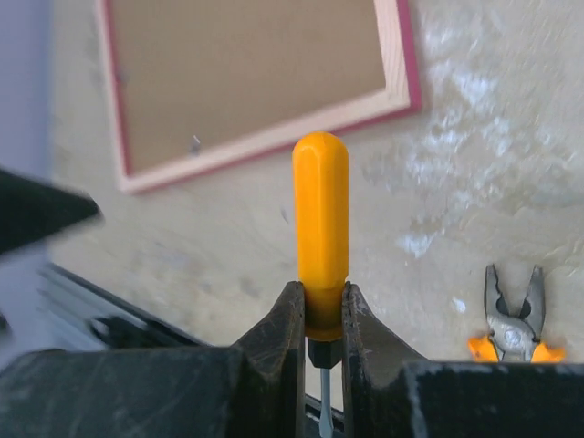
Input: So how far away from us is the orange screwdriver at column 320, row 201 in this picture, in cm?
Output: 12.2 centimeters.
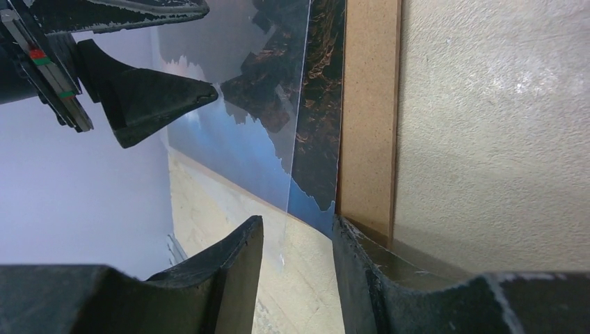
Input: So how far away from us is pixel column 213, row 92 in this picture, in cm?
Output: 22.7 centimeters.
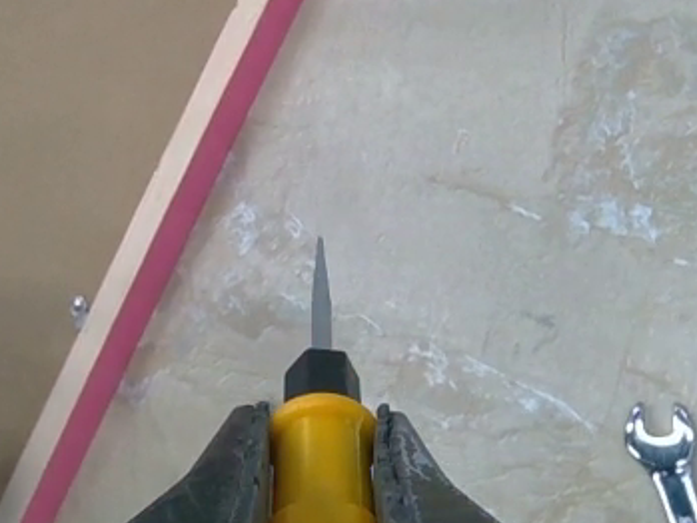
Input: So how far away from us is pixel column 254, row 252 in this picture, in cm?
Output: 34.4 centimeters.
